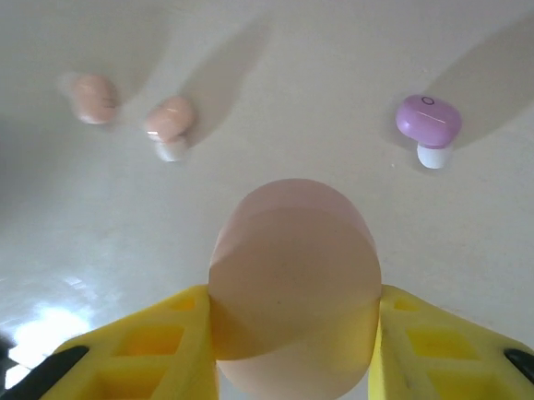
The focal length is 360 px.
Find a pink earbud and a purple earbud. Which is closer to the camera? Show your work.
Pink earbud: pixel (170, 121), depth ≈ 14.4 cm
Purple earbud: pixel (428, 119), depth ≈ 11.8 cm
Compare the depths: 11.8 < 14.4
Closer to the camera: purple earbud
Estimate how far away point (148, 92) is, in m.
0.16
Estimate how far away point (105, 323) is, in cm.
20.4
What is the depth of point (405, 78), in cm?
13.0
